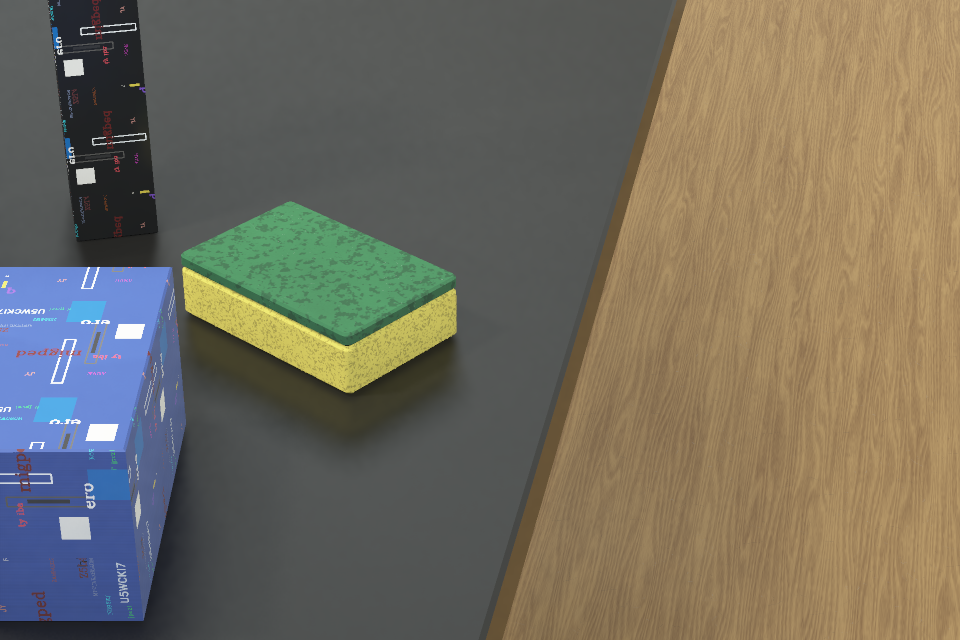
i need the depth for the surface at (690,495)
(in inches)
74.5 inches
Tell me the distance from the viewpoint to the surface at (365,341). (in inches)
33.6 inches
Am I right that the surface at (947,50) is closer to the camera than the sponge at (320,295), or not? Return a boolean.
false
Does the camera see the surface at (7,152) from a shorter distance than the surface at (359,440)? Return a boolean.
false
